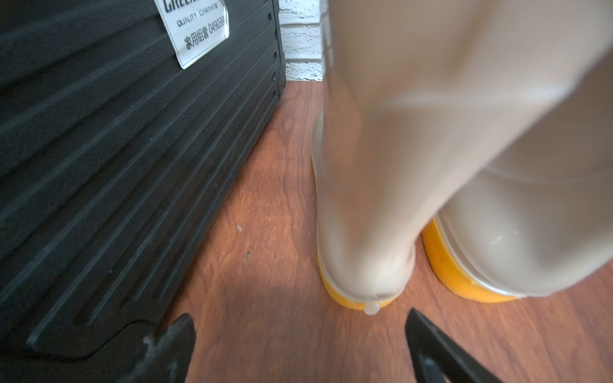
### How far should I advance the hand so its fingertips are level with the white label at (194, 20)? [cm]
9.9 cm

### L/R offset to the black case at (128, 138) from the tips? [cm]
left: 8.2 cm

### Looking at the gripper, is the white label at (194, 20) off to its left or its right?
left

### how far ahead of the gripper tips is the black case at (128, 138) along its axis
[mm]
40 mm

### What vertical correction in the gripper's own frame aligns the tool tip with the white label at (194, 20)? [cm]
up: 11.9 cm

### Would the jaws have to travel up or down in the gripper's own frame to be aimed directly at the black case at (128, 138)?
up

